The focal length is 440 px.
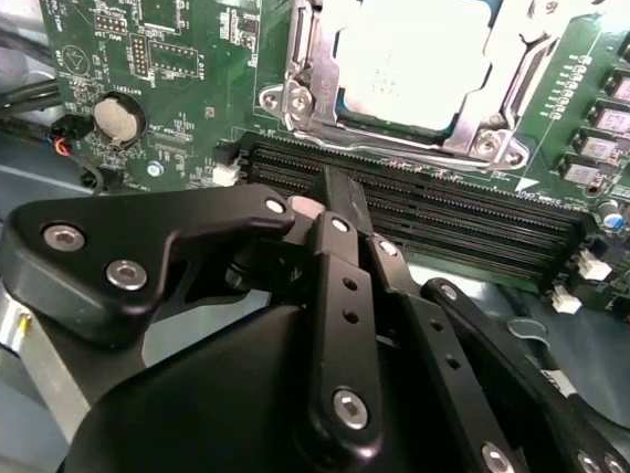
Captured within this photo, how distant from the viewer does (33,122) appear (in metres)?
0.226

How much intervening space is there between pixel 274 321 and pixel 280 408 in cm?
2.0

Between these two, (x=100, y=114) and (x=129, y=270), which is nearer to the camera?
(x=129, y=270)

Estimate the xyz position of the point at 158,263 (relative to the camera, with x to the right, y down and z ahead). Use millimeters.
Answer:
(-28, 5, 79)

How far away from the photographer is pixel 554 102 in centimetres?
15.0

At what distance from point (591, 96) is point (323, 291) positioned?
122 millimetres

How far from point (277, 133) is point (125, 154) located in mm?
78

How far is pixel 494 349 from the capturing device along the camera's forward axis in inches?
4.26

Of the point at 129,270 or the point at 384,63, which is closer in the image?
the point at 129,270

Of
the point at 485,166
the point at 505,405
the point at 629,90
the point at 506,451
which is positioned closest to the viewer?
the point at 506,451

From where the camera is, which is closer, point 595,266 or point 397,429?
point 397,429

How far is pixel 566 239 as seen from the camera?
7.00 inches

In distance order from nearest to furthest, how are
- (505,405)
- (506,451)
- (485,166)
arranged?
1. (506,451)
2. (505,405)
3. (485,166)

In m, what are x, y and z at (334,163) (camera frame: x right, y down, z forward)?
(0.008, -0.030, 0.181)

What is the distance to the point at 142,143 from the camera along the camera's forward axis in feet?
0.648

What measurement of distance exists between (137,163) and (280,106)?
0.081 metres

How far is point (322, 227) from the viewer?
0.380 ft

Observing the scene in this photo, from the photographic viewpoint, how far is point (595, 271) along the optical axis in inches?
6.61

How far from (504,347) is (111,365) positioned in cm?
9.0

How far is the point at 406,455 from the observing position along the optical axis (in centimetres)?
7.1

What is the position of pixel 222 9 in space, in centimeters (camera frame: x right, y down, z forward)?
(-3.3, -8.1, 15.2)

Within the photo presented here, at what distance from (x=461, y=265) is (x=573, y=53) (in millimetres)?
96

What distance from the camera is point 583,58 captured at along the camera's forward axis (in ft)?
0.457
